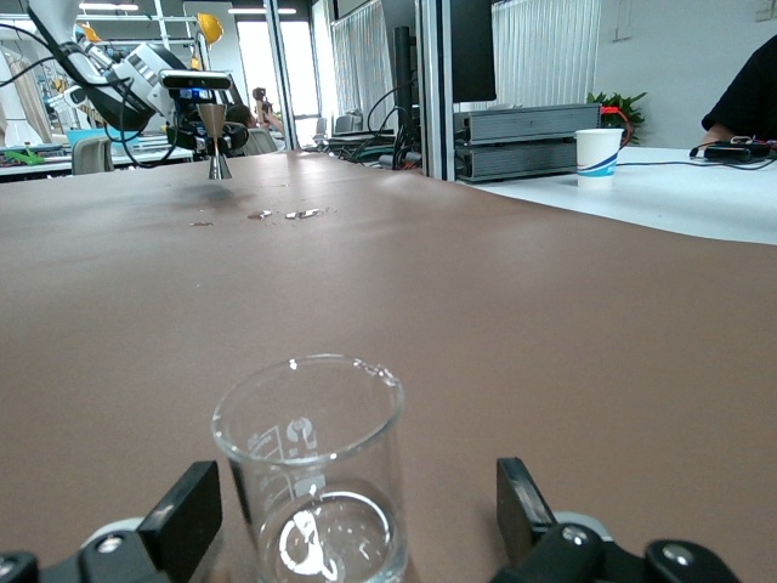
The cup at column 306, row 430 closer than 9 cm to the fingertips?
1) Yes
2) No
1

